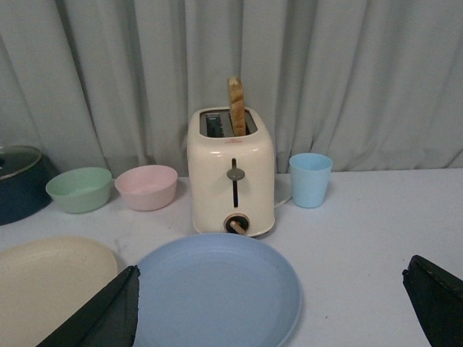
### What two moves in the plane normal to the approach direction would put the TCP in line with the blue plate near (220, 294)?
Left: 2.5 centimetres, down: 26.1 centimetres

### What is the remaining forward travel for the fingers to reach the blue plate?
Around 23.0 centimetres

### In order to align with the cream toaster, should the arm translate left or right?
Left

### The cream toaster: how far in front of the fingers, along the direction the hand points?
Around 33.0 centimetres

